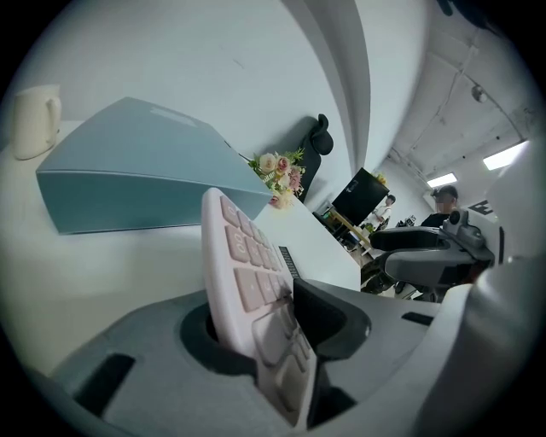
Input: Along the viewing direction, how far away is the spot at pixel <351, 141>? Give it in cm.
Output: Approximately 120.2 cm
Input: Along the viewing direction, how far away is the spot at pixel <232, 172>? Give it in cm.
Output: Approximately 16.5 cm
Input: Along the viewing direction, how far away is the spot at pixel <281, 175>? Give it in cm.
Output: Approximately 30.6 cm
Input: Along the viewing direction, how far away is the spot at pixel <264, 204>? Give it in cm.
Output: Approximately 20.7 cm
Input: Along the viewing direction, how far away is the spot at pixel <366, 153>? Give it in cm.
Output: Approximately 131.5 cm
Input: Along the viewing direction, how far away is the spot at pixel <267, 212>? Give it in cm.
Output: Approximately 27.7 cm
